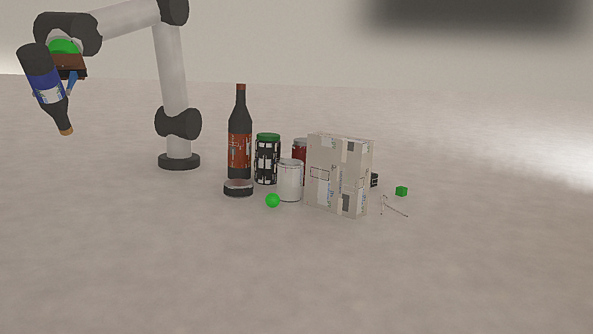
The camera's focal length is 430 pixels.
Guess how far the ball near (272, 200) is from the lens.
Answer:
approx. 1.129 meters
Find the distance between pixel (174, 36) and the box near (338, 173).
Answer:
approx. 0.675 meters
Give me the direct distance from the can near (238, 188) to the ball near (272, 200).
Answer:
approx. 0.123 meters
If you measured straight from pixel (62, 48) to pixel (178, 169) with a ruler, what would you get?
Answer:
approx. 0.531 meters
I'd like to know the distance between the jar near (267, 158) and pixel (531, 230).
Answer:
approx. 0.746 meters
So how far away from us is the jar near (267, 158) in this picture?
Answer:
approx. 1.317 meters
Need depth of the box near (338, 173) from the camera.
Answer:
approx. 1.105 meters
